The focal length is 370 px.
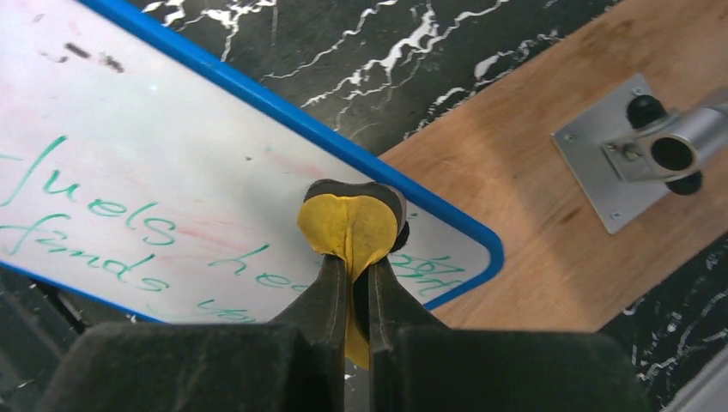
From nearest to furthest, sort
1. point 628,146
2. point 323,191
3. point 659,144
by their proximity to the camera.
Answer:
1. point 323,191
2. point 659,144
3. point 628,146

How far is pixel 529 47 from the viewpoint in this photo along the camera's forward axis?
1.032 ft

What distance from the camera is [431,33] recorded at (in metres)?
0.302

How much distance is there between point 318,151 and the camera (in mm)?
128

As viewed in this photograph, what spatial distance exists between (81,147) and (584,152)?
335 mm

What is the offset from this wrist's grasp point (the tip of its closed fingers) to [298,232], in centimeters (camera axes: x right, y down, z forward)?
(-2.1, -0.8, 1.1)

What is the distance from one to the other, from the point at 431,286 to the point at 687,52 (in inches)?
13.37

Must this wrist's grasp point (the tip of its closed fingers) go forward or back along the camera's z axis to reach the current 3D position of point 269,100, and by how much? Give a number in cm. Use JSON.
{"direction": "back", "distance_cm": 3.0}

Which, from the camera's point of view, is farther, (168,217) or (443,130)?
(443,130)

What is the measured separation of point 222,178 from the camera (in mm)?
143

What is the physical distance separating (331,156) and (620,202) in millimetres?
291

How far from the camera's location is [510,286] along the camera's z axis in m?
0.300

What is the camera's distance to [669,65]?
32.0cm

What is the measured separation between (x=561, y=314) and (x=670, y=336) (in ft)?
0.411

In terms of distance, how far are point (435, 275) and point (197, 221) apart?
0.108 metres

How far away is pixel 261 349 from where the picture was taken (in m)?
0.033

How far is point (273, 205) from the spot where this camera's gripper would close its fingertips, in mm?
35

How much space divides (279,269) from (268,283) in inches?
0.64

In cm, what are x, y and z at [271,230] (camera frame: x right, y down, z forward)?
(-4.0, 0.9, 16.2)

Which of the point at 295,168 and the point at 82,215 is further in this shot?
the point at 82,215

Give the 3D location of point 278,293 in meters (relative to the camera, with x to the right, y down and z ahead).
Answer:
(-0.046, 0.044, 0.198)

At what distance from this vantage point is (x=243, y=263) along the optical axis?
182 mm

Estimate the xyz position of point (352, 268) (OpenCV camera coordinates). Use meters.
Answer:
(-0.004, 0.019, 0.120)

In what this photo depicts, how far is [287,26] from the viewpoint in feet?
0.934

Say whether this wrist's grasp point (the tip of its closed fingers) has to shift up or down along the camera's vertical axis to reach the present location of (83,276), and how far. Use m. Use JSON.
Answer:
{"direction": "down", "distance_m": 0.022}

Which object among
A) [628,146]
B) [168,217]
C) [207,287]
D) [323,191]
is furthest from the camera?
[628,146]

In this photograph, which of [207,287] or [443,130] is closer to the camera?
[207,287]
